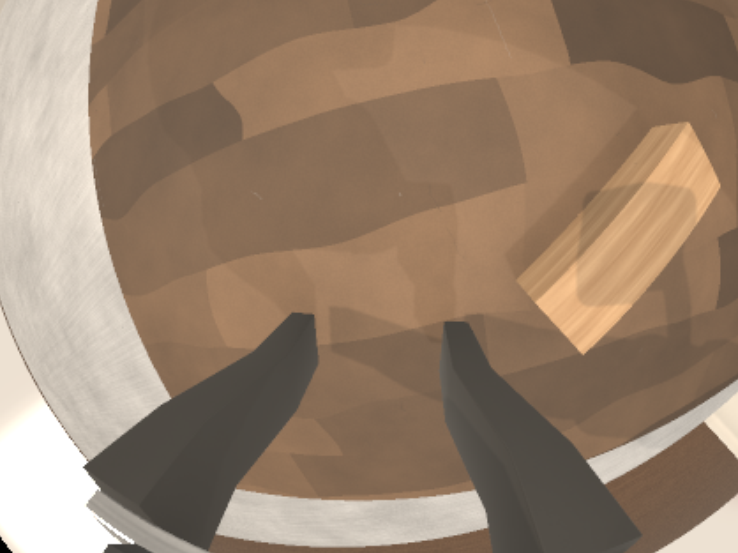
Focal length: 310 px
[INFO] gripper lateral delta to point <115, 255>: left by 6 in
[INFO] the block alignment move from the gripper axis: right by 3 in and up by 2 in
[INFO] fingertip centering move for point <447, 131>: right by 1 in and up by 3 in
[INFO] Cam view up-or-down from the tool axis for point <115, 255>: up
